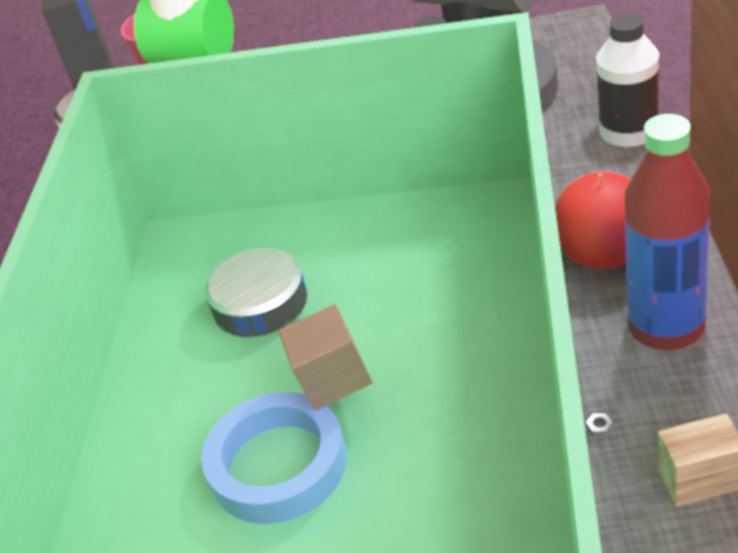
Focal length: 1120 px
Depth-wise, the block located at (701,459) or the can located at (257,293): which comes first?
the block

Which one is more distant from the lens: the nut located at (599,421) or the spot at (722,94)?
the spot at (722,94)

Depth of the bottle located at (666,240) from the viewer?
79.7 cm

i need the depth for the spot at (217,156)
105.6 cm

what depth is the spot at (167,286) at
103.2 cm

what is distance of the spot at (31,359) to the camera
82.6 cm

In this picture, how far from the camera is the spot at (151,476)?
86.4 cm

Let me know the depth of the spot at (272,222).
107.5 cm

